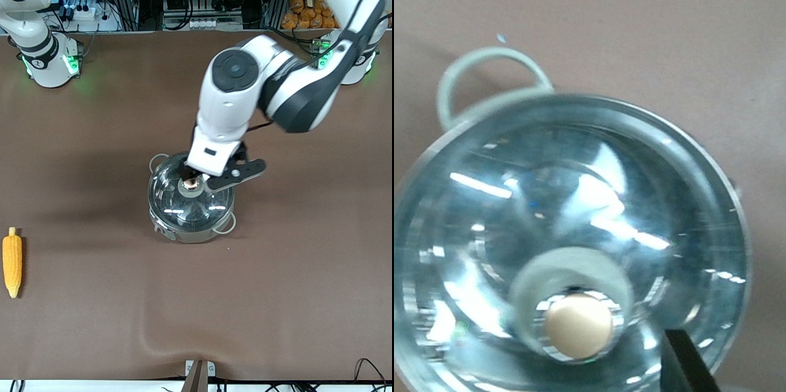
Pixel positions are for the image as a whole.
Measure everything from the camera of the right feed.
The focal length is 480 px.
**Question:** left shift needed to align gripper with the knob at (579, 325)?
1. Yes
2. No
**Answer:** 2

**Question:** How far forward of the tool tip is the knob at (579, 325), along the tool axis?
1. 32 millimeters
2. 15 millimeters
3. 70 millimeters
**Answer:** 3

